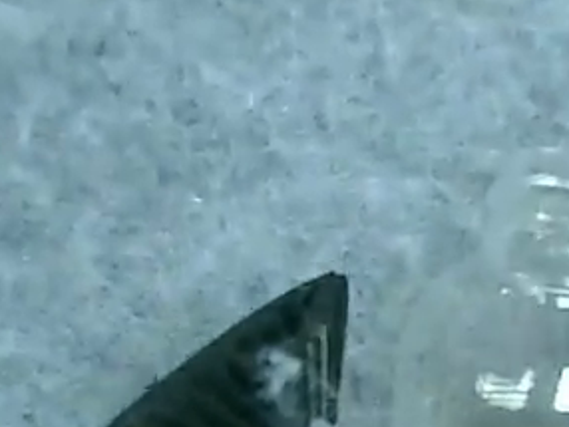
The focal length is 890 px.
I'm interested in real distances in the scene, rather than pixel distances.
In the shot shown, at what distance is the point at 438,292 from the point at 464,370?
0.013 meters

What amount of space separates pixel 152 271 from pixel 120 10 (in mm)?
43

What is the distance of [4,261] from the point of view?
0.156 metres

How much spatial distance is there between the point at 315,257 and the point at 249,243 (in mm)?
11

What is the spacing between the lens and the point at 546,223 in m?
0.137

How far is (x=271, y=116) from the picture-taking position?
0.136 m

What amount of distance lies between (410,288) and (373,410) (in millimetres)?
24

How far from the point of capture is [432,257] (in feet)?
0.467

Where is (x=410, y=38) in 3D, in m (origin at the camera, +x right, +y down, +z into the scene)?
(0.018, -0.025, 0.127)

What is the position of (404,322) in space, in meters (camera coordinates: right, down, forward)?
(0.020, 0.018, 0.148)

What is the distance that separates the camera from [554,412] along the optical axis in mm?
145

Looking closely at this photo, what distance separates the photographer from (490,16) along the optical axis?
0.405 feet

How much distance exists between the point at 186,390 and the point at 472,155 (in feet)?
0.185

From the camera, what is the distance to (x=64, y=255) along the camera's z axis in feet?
0.503

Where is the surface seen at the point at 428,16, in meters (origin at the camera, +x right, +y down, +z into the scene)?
(0.020, -0.028, 0.125)

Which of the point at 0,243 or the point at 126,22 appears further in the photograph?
the point at 0,243

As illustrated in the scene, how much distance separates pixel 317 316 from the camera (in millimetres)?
115

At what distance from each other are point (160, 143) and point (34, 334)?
0.043 m

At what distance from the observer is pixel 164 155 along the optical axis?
0.142 metres
